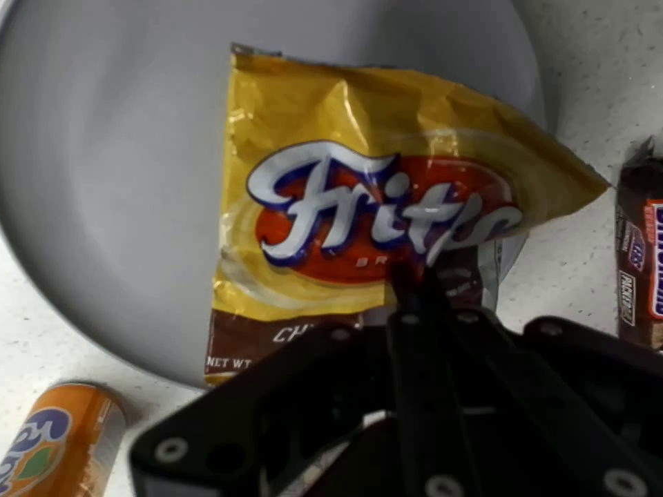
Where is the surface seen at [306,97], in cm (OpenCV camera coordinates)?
(-0.6, -3.7, 12.4)

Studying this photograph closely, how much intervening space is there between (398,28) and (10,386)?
0.302 meters

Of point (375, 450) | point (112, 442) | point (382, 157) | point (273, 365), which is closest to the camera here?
point (375, 450)

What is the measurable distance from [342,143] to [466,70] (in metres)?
0.132

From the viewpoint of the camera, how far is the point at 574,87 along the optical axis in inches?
9.74

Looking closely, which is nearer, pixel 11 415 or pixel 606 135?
pixel 606 135

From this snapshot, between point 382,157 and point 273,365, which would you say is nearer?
point 273,365

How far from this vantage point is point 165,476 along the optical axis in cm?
8.0

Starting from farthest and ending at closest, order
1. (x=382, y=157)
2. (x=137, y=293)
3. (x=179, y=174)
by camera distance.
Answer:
1. (x=137, y=293)
2. (x=179, y=174)
3. (x=382, y=157)

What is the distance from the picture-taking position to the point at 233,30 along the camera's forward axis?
0.217 m

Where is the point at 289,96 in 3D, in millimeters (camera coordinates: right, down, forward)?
(-11, -38, 124)

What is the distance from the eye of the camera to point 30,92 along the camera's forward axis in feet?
0.709

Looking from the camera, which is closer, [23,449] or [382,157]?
[382,157]

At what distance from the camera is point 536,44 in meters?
0.236

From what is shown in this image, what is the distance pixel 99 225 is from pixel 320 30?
14.6 centimetres

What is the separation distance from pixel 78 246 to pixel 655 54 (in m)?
0.300

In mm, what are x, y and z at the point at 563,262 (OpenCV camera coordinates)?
(135, 8, 298)

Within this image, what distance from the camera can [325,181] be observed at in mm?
134

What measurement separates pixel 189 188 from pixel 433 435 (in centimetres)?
20.0

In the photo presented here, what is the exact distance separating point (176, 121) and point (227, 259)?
0.113 m

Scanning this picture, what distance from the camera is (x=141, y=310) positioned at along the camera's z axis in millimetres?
280

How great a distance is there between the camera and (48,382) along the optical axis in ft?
1.003

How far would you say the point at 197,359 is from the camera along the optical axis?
0.296 metres
